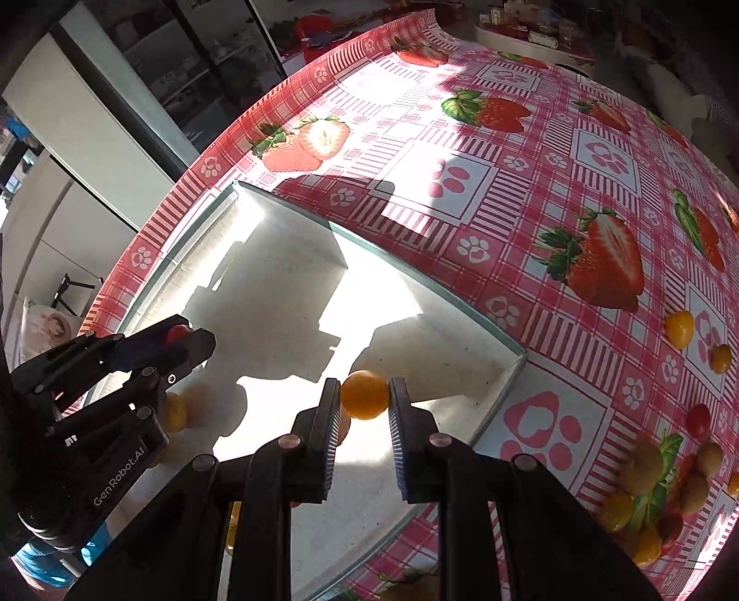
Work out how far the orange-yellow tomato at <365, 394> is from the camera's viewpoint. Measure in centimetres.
Its depth is about 11.4 centimetres.
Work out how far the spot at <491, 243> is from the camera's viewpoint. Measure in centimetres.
Its depth is about 14.9 centimetres.
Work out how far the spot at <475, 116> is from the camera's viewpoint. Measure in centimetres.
Its depth is about 19.5 centimetres.
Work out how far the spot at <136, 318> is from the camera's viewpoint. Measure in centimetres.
Its depth is about 15.9 centimetres.
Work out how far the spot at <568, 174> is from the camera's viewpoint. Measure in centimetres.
Its depth is about 15.3 centimetres.
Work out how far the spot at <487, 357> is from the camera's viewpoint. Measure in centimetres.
Its depth is about 11.8 centimetres.
